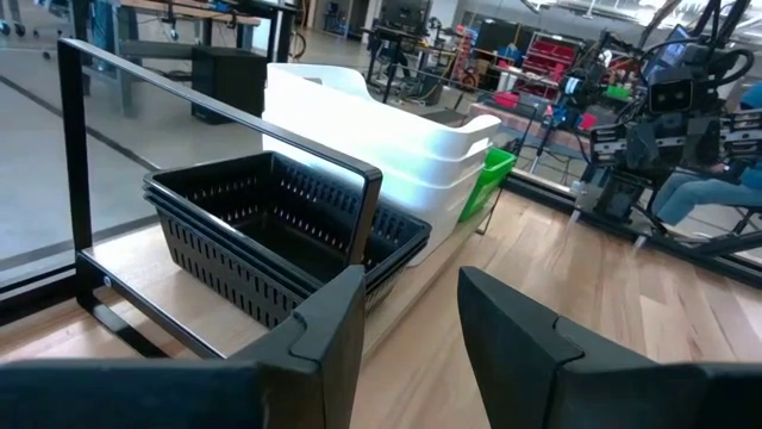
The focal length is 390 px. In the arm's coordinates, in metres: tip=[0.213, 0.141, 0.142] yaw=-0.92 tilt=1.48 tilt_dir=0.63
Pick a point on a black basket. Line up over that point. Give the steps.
Black basket: pixel (260, 218)
Spot straight below the gripper: below the image
Offset right in the image ≈ -0.096 m
Offset up in the image ≈ 0.203 m
Image right, in the arm's axes = (cos(yaw), sin(yaw)) = (cos(-0.92), sin(-0.92)) = (0.606, -0.796)
Image up, in the arm's axes = (-sin(yaw), cos(yaw)) = (0.796, 0.606)
Move = offset right × image right + offset up × image up = -0.096 × (0.606, -0.796) + 0.203 × (0.796, 0.606) = (0.103, 0.199) m
Goal = tip + move = (0.213, 0.141) + (0.103, 0.199) = (0.316, 0.340) m
Length of the move = √(0.103² + 0.199²) = 0.224 m
Already lined up (within 0.02 m)? 0.224 ≥ 0.02, so no
